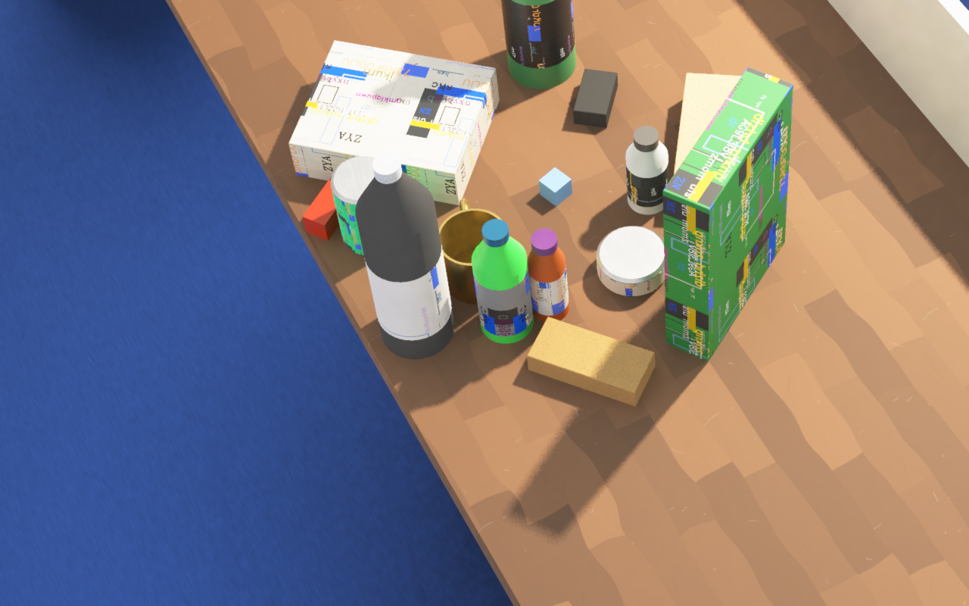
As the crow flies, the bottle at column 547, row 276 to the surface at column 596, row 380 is 13 centimeters.
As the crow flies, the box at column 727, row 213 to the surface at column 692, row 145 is 31 centimeters.
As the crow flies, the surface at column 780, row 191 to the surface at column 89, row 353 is 163 centimeters.
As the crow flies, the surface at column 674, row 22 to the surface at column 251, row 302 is 121 centimeters.
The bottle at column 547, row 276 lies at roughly 244 centimeters from the camera.
